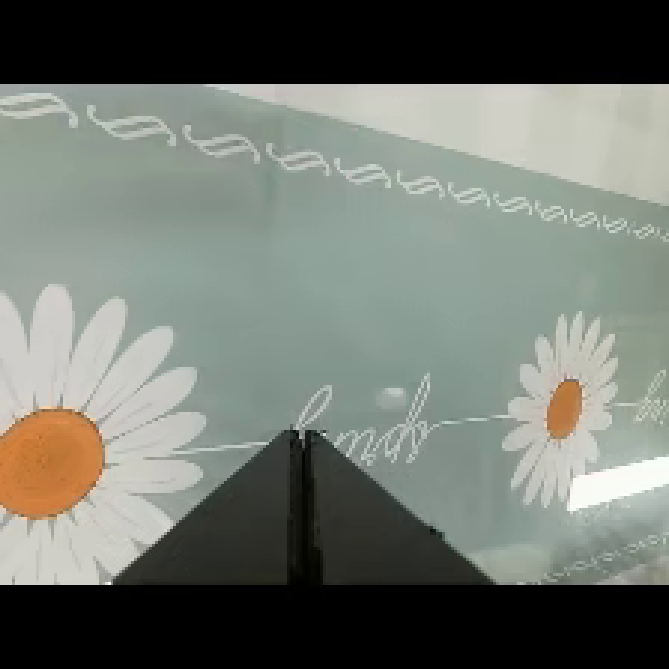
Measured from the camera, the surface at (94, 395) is 24.2 centimetres away.
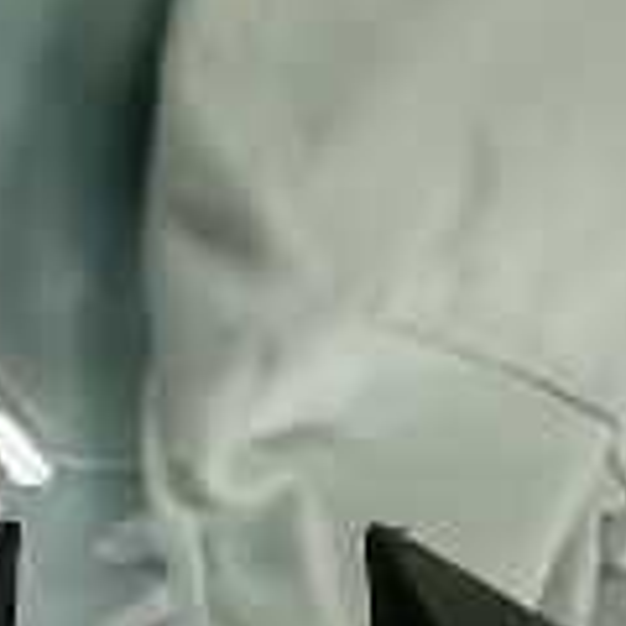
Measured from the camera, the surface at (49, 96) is 16.3 centimetres away.
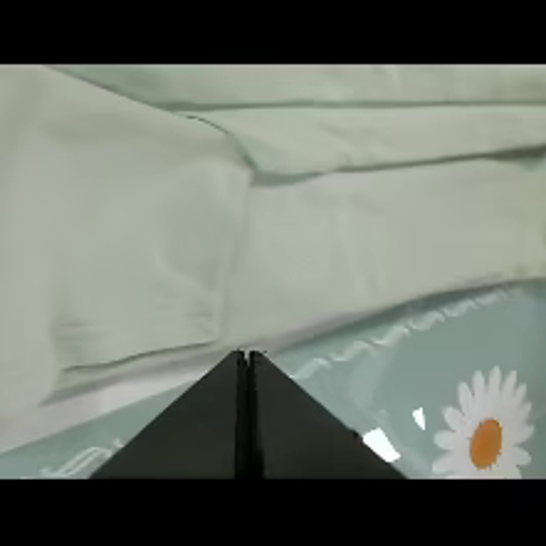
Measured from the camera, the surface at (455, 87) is 39.6 centimetres away.
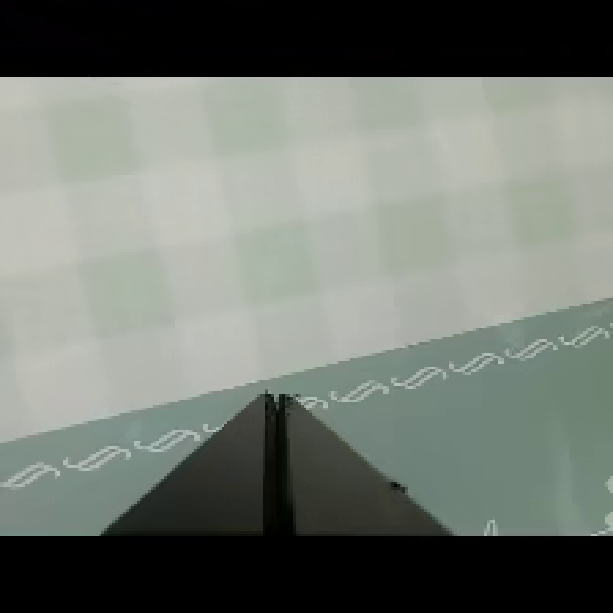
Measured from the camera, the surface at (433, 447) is 35.4 centimetres away.
